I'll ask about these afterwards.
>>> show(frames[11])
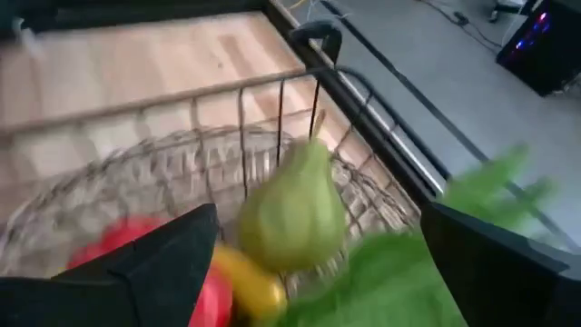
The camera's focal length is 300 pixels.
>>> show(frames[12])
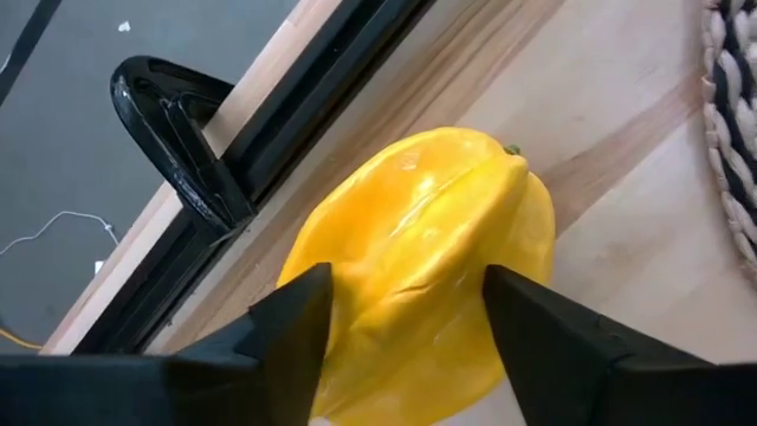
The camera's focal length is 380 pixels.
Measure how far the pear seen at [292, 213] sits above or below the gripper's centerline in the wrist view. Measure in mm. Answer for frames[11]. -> Shift 37 millimetres down to line up.
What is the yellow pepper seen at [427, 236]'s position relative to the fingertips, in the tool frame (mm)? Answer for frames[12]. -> Head 2 millimetres to the right, 15 millimetres up and 3 millimetres back.
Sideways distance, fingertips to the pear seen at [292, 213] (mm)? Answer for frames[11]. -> 13 millimetres to the left or so.
